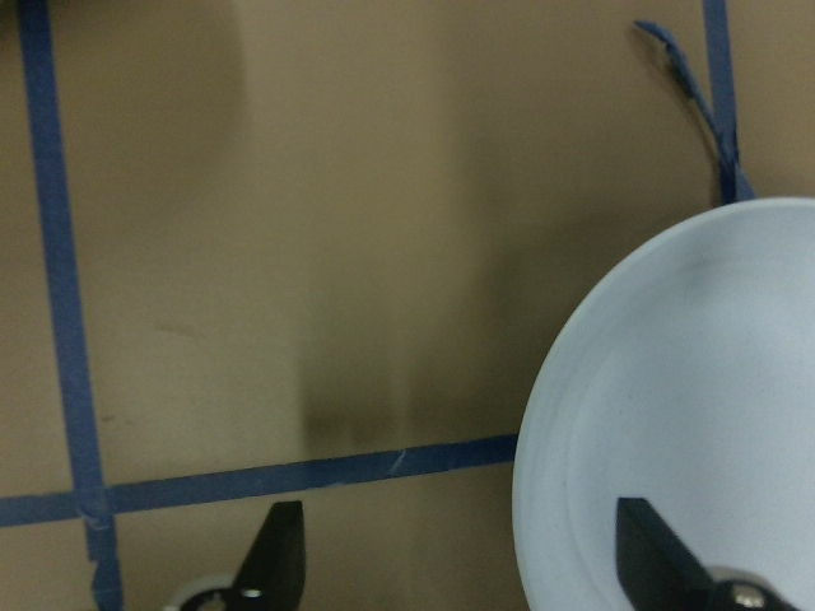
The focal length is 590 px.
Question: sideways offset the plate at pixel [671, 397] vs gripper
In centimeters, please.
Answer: 8.4 cm to the right

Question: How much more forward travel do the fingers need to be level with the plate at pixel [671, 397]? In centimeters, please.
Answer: around 6.3 cm

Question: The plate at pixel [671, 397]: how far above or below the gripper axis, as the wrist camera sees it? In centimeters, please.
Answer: 1.7 cm up

